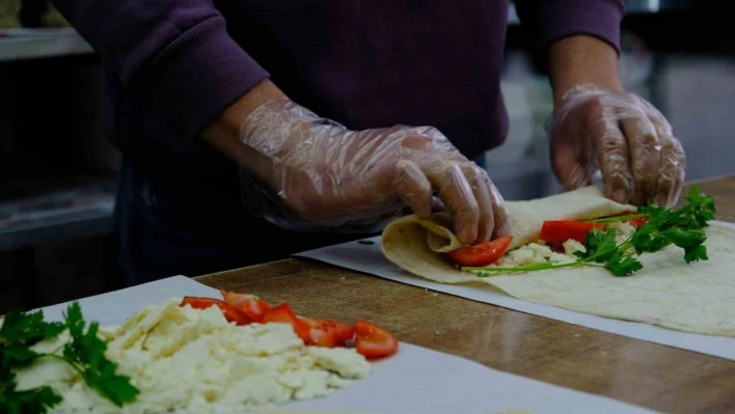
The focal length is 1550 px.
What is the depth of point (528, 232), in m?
1.13
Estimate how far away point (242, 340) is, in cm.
89.4
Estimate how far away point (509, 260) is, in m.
1.10
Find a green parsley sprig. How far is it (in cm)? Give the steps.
Pixel: (636, 244)
Opposite edges: (462, 269), (713, 217)
Size in pixels = sqrt((713 - 462)^2 + (269 - 217)^2) = 256 px
Real size ≈ 18.2 cm
Distance = focal length * real size / size in pixels = 1550 * 18.2 / 256 = 110.2 cm
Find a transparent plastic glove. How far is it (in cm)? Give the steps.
Pixel: (358, 174)
Opposite edges: (240, 156), (504, 203)
Size in pixels = sqrt((504 - 240)^2 + (203 - 156)^2) = 268 px
Real size ≈ 19.1 cm
Distance = focal length * real size / size in pixels = 1550 * 19.1 / 268 = 110.5 cm
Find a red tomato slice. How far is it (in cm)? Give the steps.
Pixel: (221, 305)
Opposite edges: (184, 297), (251, 320)
Size in pixels = sqrt((251 - 184)^2 + (320 - 297)^2) = 71 px
Real size ≈ 4.3 cm
Distance = focal length * real size / size in pixels = 1550 * 4.3 / 71 = 93.9 cm
